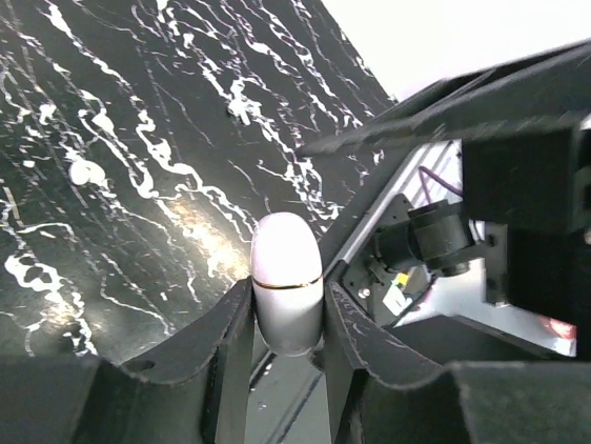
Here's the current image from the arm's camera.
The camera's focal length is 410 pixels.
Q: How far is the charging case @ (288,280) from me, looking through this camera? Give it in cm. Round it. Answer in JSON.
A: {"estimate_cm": 12}
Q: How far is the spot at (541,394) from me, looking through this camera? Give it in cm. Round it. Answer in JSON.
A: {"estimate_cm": 3}
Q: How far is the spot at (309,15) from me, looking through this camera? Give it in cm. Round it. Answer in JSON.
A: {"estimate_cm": 63}
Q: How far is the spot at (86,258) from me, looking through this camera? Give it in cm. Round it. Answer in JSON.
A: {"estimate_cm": 36}
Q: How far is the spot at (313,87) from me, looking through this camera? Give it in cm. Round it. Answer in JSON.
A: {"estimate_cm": 59}
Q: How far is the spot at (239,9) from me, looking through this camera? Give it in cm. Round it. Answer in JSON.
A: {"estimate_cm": 55}
